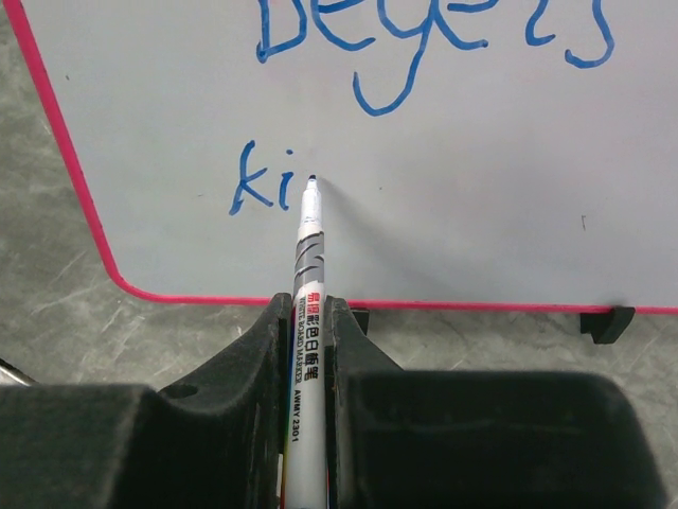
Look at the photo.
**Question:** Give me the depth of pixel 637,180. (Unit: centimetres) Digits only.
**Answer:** 20.8

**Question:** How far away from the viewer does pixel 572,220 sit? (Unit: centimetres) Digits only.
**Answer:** 22.3

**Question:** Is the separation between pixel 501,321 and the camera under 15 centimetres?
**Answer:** No

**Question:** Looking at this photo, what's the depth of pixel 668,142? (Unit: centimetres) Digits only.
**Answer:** 19.4

